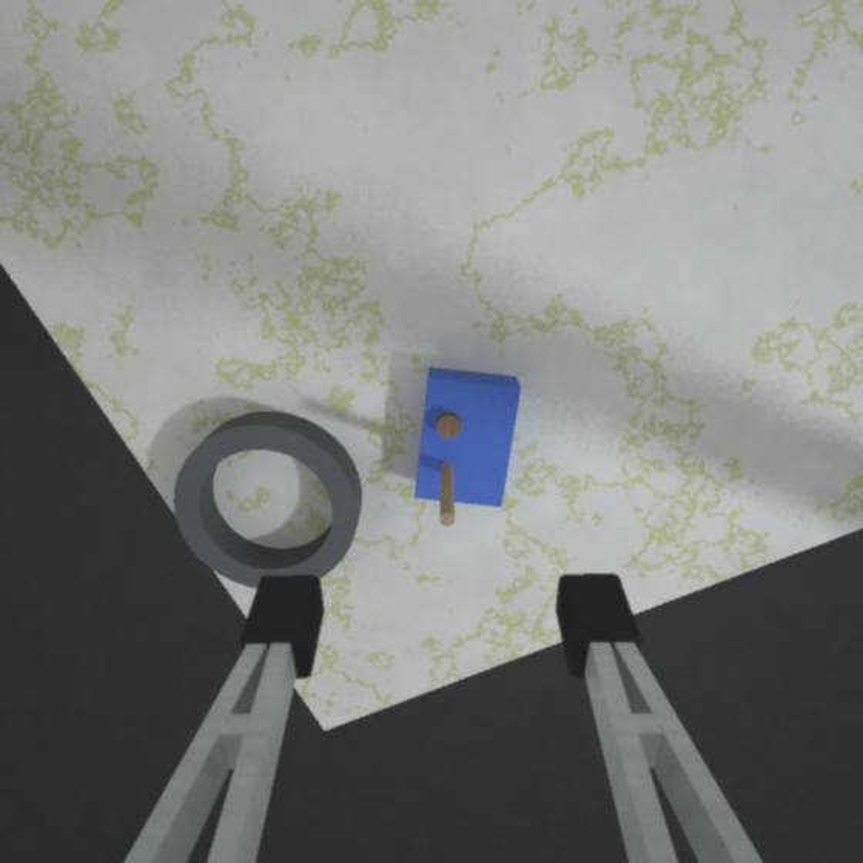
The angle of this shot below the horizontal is 70°.
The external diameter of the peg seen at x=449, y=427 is 1.3 cm.
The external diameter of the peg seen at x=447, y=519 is 0.7 cm.
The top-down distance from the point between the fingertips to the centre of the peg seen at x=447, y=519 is 7.6 cm.
